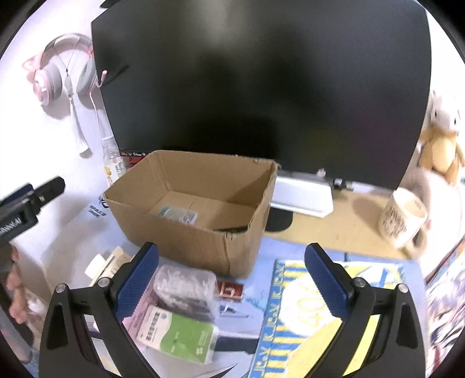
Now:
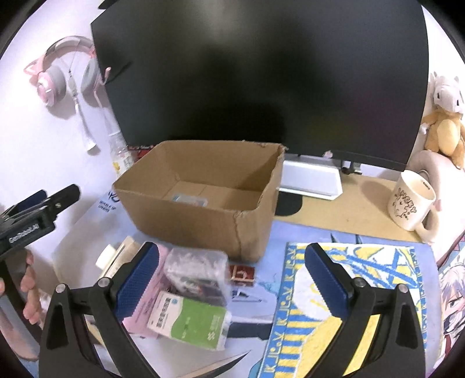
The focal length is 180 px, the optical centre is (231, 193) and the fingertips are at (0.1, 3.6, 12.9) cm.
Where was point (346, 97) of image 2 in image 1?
[343, 114]
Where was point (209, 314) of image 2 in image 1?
[198, 330]
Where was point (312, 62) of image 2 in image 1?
[311, 76]
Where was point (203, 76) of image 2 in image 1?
[200, 83]
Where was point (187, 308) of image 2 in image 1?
[176, 323]
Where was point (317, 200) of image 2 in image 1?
[308, 217]
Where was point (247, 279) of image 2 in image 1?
[235, 296]
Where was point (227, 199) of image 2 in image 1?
[218, 214]
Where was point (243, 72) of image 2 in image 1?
[241, 82]
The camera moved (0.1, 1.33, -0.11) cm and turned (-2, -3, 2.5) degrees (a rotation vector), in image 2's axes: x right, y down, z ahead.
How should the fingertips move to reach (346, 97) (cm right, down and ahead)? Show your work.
Match in image 1: (343, 114)
Lens distortion: too large to triangulate
Estimated depth ≈ 18.5 cm
Right of the camera ≈ 16.0 cm
Down from the camera ≈ -13.4 cm
From the fingertips = (right, down, depth) - fingertips = (16.0, -13.4, 18.5) - (0.1, 3.6, 12.9) = (15.9, -17.0, 5.6) cm
Is that point where the fingertips would close? no
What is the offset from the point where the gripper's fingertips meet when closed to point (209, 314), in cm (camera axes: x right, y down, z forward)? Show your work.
Match in image 1: (198, 330)
Lens distortion: too large to triangulate
Estimated depth ≈ 13.9 cm
Right of the camera ≈ -2.0 cm
Down from the camera ≈ 11.3 cm
From the fingertips = (right, down, depth) - fingertips = (-2.0, 11.3, 13.9) - (0.1, 3.6, 12.9) = (-2.1, 7.7, 1.0) cm
Is that point where the fingertips would close? no
